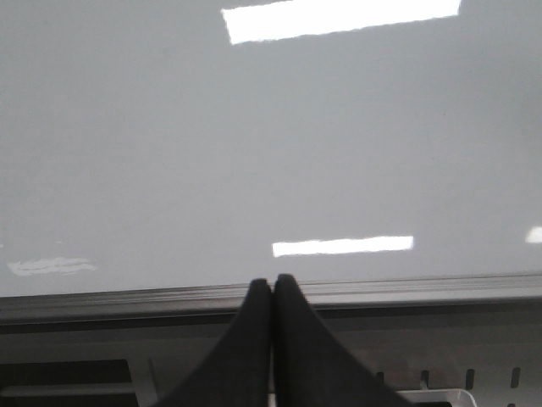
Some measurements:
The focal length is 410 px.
Give me the range from the camera to point (x=228, y=160). Answer in millimetres. A rough figure will do.
338

Range to point (x=362, y=75)? Answer in millimetres. A rough figure will do.
337

What's the depth of point (x=340, y=40) in this frame? Answer in millimetres. A rough figure will do.
344

Point (x=69, y=142) closer than 580 mm to the lens?
Yes

